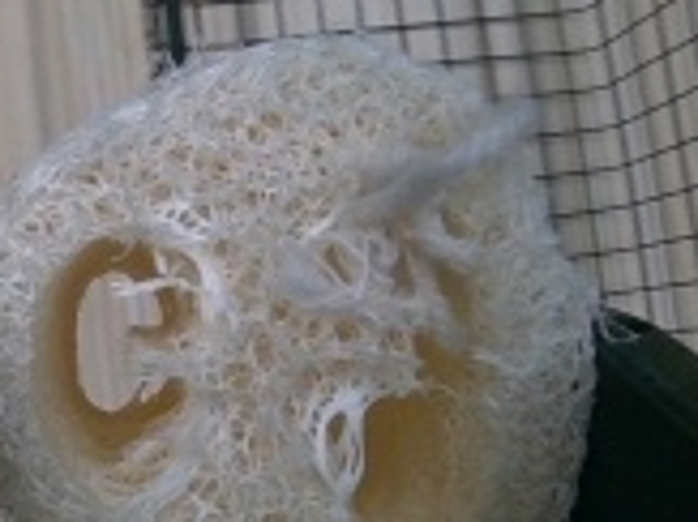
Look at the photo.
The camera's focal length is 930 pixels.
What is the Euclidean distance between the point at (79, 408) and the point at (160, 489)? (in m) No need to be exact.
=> 0.01
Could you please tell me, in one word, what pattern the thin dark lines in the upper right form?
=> Grid
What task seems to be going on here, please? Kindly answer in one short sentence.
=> The camera seems to be viewing a loofah slice up close, perhaps to handle it, though no clear action is visible.
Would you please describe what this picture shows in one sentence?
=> A close-up of a pale, fibrous loofah slice with large holes, with a dark wire mesh and a light wood-like surface behind it and a dark object at the lower right.
